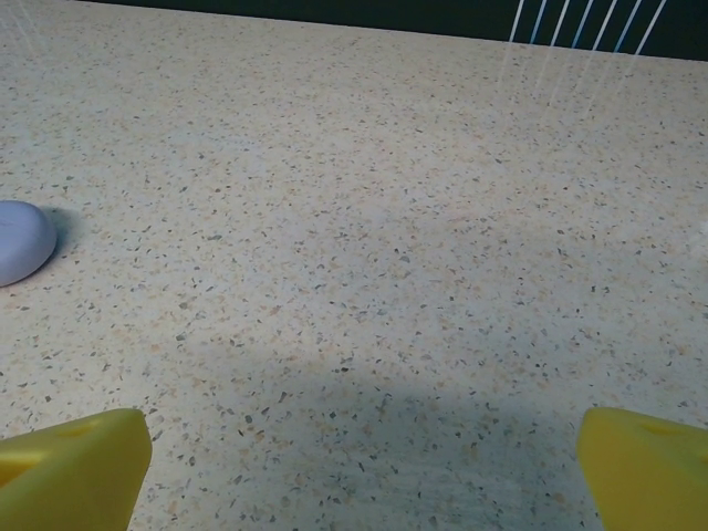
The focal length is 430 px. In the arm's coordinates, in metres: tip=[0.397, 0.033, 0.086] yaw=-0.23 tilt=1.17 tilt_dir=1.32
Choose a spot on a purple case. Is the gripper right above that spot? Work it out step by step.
Purple case: at (20, 241)
Where the gripper would land: (353, 511)
Offset right in the picture ≈ -0.158 m
Offset up in the picture ≈ 0.109 m
Picture right, in the arm's axes = (cos(yaw), sin(yaw)) = (cos(-0.23), sin(-0.23)) = (0.974, -0.228)
Picture up, in the arm's axes = (-sin(yaw), cos(yaw)) = (0.228, 0.974)
Move = offset right · picture right + offset up · picture up = -0.158 · (0.974, -0.228) + 0.109 · (0.228, 0.974) = (-0.129, 0.142) m
Target = tip + move = (0.397, 0.033) + (-0.129, 0.142) = (0.268, 0.175) m
Distance to move = √((-0.129)² + 0.142²) = 0.192 m
Lined up (within 0.02 m)? 0.192 ≥ 0.02, so no
